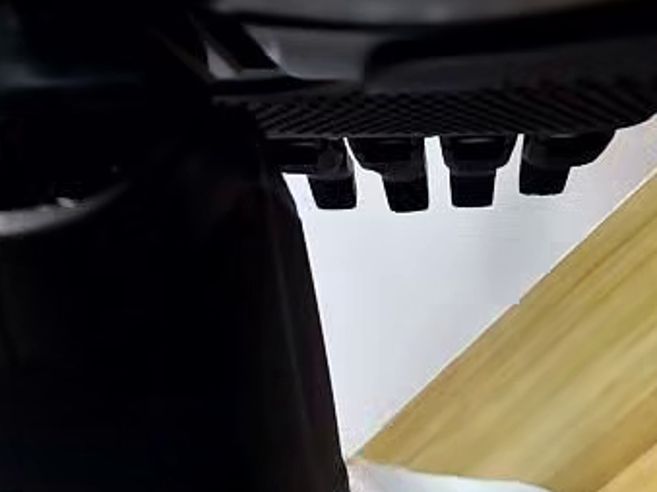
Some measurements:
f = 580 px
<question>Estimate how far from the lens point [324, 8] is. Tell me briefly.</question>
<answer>It's 5.4 cm away.</answer>
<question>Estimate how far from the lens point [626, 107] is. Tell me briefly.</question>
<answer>It's 6.6 cm away.</answer>
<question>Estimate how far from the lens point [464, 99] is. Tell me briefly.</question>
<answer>It's 6.4 cm away.</answer>
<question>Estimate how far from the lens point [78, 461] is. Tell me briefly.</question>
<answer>It's 5.3 cm away.</answer>
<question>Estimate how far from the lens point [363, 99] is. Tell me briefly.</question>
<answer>It's 6.5 cm away.</answer>
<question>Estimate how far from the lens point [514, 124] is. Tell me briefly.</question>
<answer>It's 7.0 cm away.</answer>
